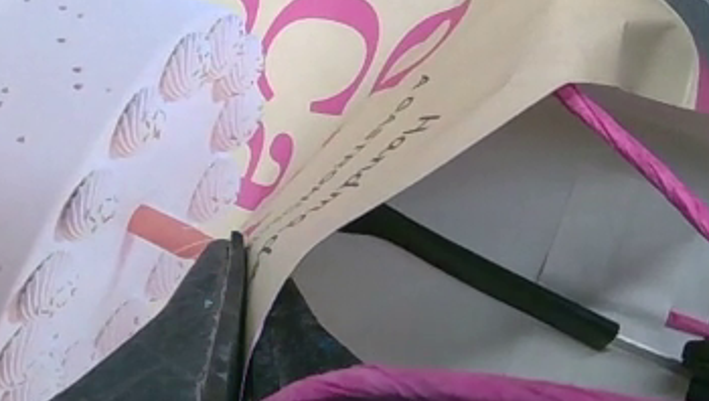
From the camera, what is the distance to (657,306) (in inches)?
11.77

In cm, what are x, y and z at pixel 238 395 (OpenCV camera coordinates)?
(-1.2, 2.0, 8.9)

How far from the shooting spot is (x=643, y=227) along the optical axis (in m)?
0.305

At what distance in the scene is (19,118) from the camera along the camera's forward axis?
0.157m

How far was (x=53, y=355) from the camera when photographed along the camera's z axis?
14.9 centimetres

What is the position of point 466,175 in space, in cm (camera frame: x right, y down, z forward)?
(3.9, -0.9, 31.8)

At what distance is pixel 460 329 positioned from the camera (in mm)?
306

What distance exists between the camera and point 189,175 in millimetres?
159

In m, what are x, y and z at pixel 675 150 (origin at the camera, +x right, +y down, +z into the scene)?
(0.106, -0.017, 0.304)

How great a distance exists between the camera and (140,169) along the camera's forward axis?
156 mm

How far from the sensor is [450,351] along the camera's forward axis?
305mm

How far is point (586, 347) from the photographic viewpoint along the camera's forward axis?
0.984ft
